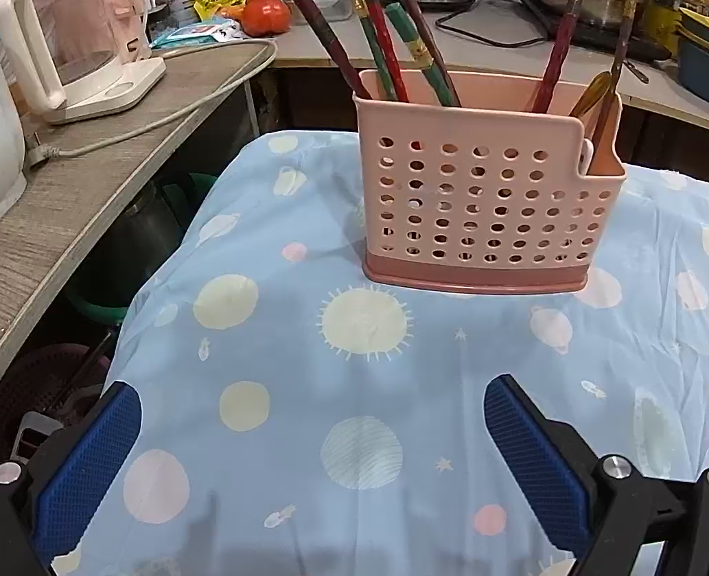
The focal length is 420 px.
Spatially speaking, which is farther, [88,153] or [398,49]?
[398,49]

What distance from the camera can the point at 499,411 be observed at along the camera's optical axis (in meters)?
0.104

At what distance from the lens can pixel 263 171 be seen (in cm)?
41.1

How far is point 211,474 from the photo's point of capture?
0.744 feet

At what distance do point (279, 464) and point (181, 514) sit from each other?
68 mm

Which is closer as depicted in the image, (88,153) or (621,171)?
(621,171)

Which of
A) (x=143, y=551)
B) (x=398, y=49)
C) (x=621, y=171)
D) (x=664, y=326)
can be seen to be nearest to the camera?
(x=143, y=551)

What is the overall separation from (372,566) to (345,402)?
0.105m

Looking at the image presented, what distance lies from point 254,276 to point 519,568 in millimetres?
281

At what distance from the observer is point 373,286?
321mm

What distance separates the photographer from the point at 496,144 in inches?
8.77

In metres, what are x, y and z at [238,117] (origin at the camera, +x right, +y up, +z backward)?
(-0.190, 0.285, -0.644)

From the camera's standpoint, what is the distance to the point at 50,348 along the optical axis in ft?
1.636

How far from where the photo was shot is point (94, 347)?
48.2 cm

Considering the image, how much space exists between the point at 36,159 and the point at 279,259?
31.0cm

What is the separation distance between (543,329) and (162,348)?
0.279 metres

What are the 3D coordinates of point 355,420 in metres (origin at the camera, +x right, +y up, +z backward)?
(0.002, -0.082, -0.252)

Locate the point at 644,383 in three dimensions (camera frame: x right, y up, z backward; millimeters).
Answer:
(211, -72, -247)

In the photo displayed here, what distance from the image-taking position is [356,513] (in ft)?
0.703

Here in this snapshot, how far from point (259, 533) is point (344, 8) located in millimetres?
824

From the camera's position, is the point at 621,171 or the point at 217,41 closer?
the point at 621,171

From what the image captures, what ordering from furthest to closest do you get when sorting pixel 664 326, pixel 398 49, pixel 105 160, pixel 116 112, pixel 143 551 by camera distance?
pixel 398 49 > pixel 116 112 > pixel 105 160 > pixel 664 326 > pixel 143 551

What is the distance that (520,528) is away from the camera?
0.655ft
